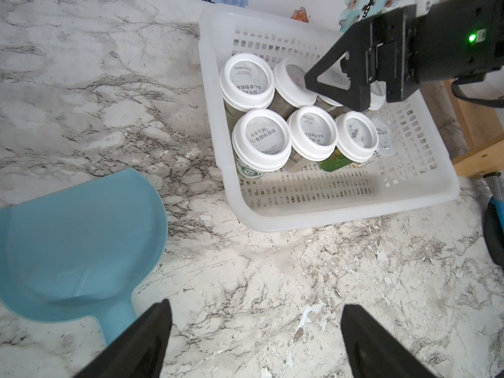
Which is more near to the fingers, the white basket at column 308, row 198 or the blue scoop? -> blue scoop
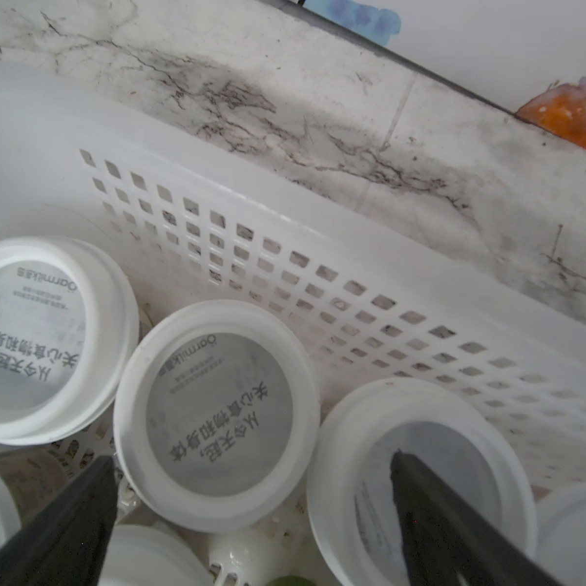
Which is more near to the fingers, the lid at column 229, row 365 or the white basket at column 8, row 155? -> lid
